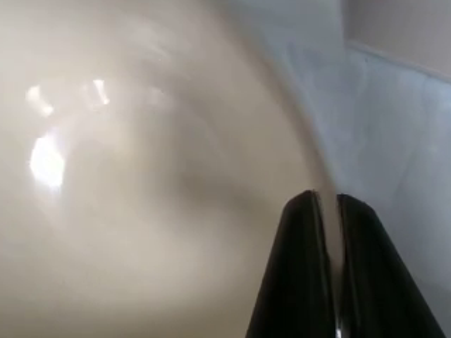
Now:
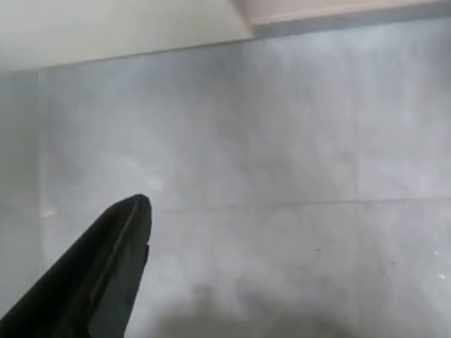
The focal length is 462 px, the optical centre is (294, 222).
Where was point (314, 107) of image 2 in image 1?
[366, 142]
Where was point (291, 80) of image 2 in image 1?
[355, 103]
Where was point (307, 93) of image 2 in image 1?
[366, 124]
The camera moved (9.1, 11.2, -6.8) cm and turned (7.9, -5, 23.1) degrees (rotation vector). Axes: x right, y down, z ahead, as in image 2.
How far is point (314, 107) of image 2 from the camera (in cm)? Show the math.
In image 1: (366, 142)
Lens distortion: small
With the camera's turn undone = (366, 142) rotated by (-7.9, 5, -23.1) degrees = (381, 175)
Parallax in y = 175 - 107 = 68 px
Pixels from centre = 175 - 222 = -47 px
Depth = (focal length × move down - pixels from centre × move ahead) / parallax = (462 × 11.2 - (-47) × (-6.8)) / 68 = (5174.4 - 319.6) / 68 = 4854.8 / 68 = 71.4 cm
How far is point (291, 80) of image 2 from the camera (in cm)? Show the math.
In image 1: (355, 103)
Lens distortion: small
With the camera's turn undone = (355, 103) rotated by (-7.9, 5, -23.1) degrees = (355, 145)
Parallax in y = 145 - 80 = 65 px
Pixels from centre = 145 - 222 = -77 px
Depth = (focal length × move down - pixels from centre × move ahead) / parallax = (462 × 11.2 - (-77) × (-6.8)) / 65 = (5174.4 - 523.6) / 65 = 4650.8 / 65 = 71.6 cm
